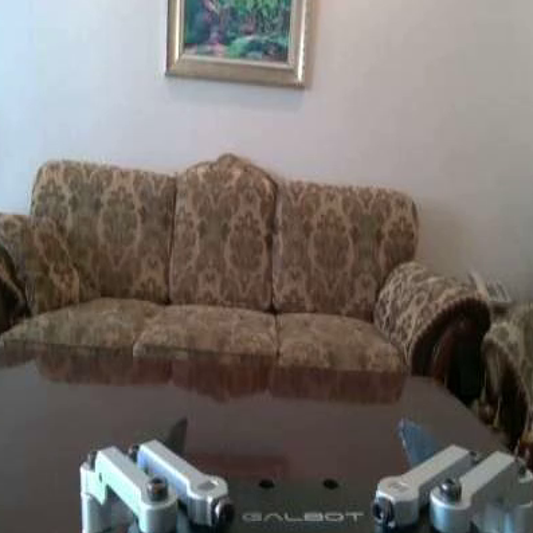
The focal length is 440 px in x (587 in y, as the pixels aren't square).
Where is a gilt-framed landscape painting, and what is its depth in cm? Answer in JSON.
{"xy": [239, 10], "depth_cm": 246.6}
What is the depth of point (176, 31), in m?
2.47
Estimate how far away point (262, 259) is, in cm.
229.8
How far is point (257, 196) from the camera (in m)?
2.32
